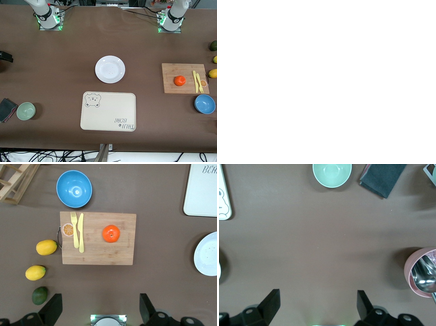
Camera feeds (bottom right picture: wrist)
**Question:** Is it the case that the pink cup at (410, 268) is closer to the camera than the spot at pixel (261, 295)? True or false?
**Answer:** True.

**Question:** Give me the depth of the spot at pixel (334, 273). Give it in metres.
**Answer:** Estimated at 0.564 metres.

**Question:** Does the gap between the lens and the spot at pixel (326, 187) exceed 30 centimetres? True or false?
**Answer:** True.

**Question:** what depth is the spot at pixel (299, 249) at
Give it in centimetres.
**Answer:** 53.1 centimetres.

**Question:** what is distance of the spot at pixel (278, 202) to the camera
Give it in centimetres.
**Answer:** 47.6 centimetres, roughly.

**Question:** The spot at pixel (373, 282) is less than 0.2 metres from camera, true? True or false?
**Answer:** False.

